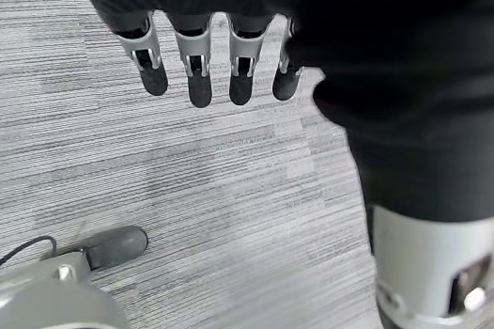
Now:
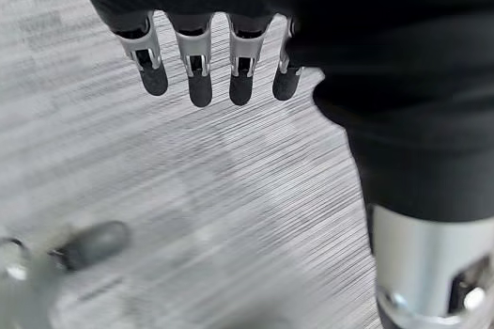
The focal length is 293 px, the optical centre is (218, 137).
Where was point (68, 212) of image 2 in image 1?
[87, 213]
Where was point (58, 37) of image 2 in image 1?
[110, 44]
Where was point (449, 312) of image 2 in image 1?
on the gripper
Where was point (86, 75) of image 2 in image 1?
[129, 85]
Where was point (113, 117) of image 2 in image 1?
[146, 129]
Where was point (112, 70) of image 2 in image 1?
hidden
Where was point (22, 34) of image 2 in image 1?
[76, 35]
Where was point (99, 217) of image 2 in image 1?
[115, 223]
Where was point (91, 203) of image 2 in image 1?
[111, 208]
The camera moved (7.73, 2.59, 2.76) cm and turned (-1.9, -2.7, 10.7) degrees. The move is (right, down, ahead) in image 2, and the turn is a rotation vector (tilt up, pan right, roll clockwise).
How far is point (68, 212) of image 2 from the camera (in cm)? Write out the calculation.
In image 1: (87, 213)
Lens distortion: small
Corrected for the turn = (87, 213) rotated by (1.9, 2.7, -10.7) degrees = (119, 223)
Disparity in x = 119 − 68 = 51 px
Pixels from centre = 119 − 218 = -99 px
Depth = (focal length × move right − pixels from centre × move ahead) ÷ disparity = (293 × 7.73 − (-99) × 2.76) ÷ 51 = (2264.89 − (-273.24)) ÷ 51 = 2538.13 ÷ 51 = 49.8 cm
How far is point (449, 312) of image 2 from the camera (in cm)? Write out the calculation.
In image 1: it moves with the camera, so can't triangulate
Depth ≈ 7.2 cm
